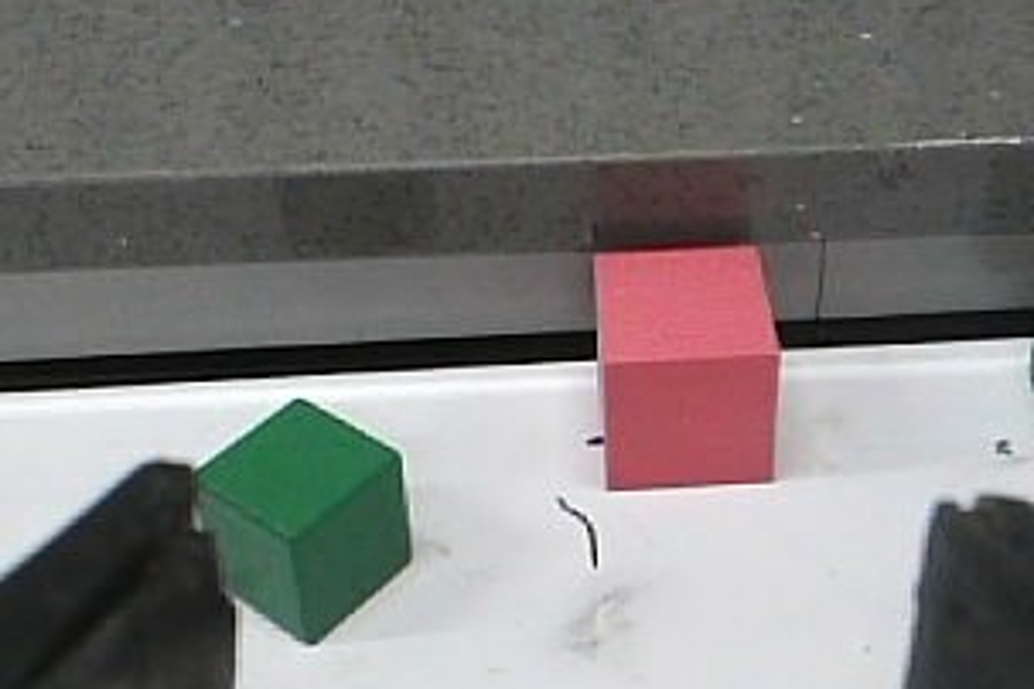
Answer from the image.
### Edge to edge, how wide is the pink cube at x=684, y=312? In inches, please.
2.3in

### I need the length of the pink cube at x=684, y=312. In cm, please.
8.1cm

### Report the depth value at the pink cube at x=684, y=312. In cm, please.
56.8cm

